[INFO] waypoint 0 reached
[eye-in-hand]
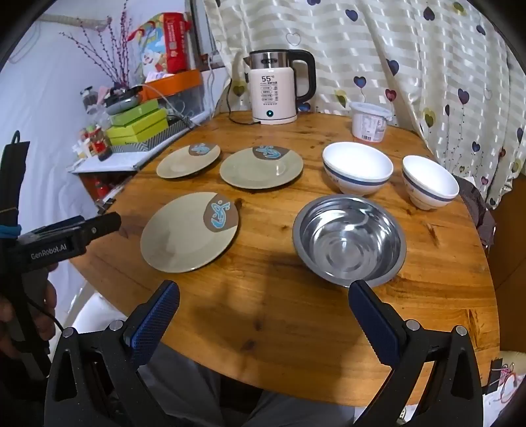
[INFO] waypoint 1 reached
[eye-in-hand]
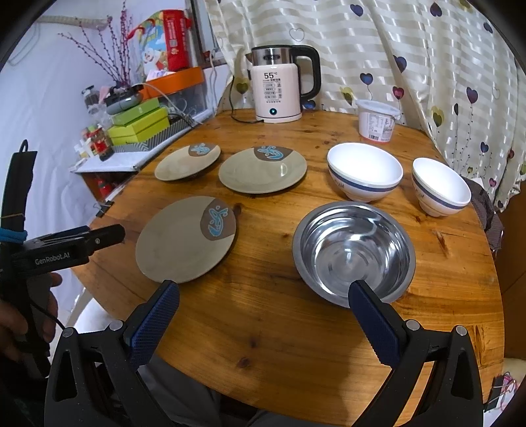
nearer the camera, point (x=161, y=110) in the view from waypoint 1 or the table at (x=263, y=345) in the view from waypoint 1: The table at (x=263, y=345) in the view from waypoint 1
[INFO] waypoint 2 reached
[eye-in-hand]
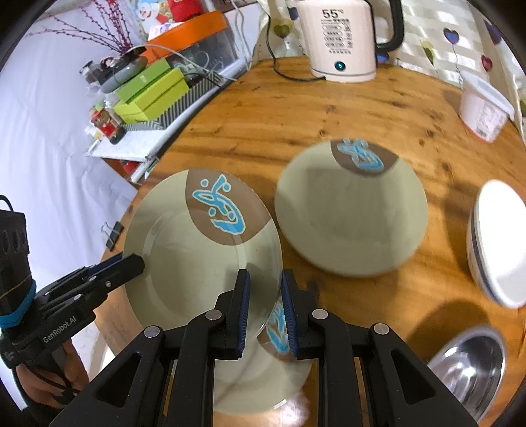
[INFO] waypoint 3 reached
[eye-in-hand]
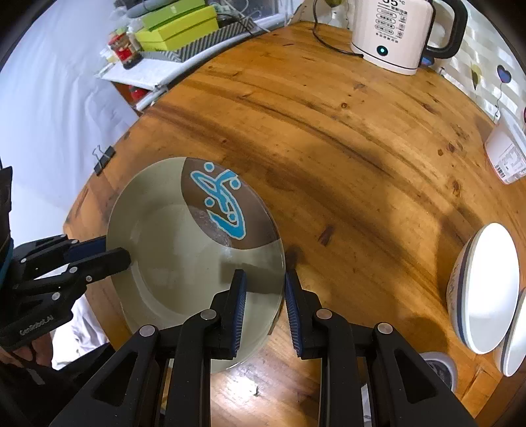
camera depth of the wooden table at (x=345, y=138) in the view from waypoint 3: 19.1 cm
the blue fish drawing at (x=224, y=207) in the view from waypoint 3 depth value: 12.7 cm
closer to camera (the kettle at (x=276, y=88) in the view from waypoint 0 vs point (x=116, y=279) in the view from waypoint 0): Point (x=116, y=279) in the view from waypoint 0
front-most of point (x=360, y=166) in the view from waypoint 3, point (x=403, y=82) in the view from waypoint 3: Point (x=360, y=166) in the view from waypoint 3
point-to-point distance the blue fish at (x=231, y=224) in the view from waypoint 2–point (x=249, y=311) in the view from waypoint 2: 6.2 cm
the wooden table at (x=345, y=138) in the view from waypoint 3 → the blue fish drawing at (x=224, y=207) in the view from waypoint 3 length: 15.4 cm
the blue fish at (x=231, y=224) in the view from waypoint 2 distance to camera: 14.2 cm
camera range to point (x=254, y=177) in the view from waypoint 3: 19.1 cm
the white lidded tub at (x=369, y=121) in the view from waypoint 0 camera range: 39.3 cm
